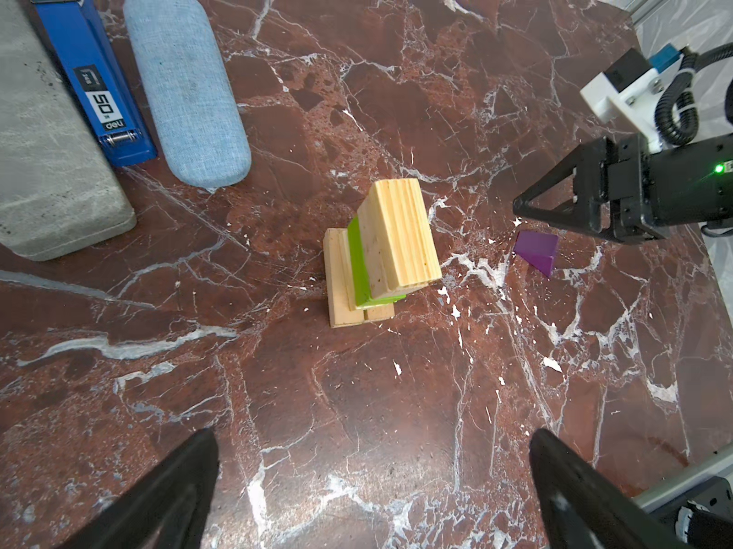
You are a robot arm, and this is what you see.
Q1. How far does the spot at pixel (407,435) sit from the tower seen at (385,252) (inches)?
A1. Roughly 7 in in a straight line.

Q2. Tell me the distance between the spot at pixel (541,188) and the table seen at (414,428). (Unit: inches)
A2. That's roughly 9 in.

Q3. Depth check: which is nearer the camera, the tower seen at (385,252) or the table seen at (414,428)?
A3. I'd say the tower.

Q4. Is the spot at pixel (447,360) further away from the camera than the spot at pixel (669,279)? True or false?
A4. False.

Q5. I want to know how far the spot at pixel (407,435) is from the camera. (Unit: inches)
A5. 11 in from the camera.

